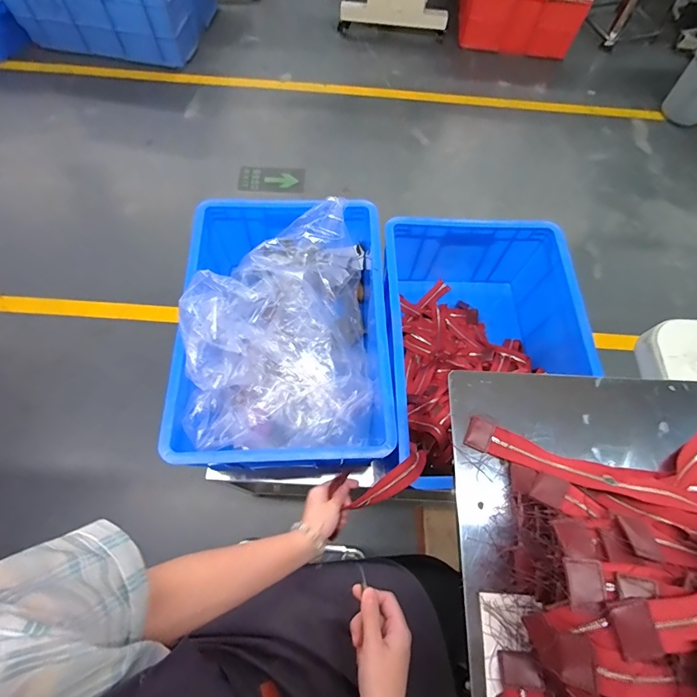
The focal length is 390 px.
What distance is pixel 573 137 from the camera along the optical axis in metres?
1.98

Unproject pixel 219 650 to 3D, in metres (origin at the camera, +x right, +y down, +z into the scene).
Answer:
(-0.148, 0.345, 0.443)

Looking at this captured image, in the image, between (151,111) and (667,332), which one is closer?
(667,332)

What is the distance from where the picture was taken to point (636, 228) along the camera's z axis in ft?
5.50

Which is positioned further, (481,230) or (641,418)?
(481,230)

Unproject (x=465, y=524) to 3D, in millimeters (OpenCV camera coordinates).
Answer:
(119, 179, 394)

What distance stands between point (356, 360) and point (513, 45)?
2.33 m

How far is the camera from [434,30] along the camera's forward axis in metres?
2.17

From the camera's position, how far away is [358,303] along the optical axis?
89.5 centimetres

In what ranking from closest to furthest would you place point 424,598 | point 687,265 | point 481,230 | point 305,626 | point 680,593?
point 680,593
point 305,626
point 424,598
point 481,230
point 687,265

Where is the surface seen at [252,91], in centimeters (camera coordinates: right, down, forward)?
(-48.5, -130.5, 197.4)

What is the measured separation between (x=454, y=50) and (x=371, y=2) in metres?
0.51

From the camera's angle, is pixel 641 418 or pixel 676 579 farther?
pixel 641 418

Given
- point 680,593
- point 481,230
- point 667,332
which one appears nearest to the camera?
point 680,593

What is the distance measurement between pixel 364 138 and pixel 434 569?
6.286ft

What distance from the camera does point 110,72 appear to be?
2.00 m

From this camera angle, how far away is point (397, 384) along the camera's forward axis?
647mm

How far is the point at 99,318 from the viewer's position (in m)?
1.49

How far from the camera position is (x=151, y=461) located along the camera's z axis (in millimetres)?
1444

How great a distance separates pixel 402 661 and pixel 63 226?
223.2 centimetres

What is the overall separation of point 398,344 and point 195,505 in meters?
1.18

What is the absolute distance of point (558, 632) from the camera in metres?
0.29

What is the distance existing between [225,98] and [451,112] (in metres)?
1.15
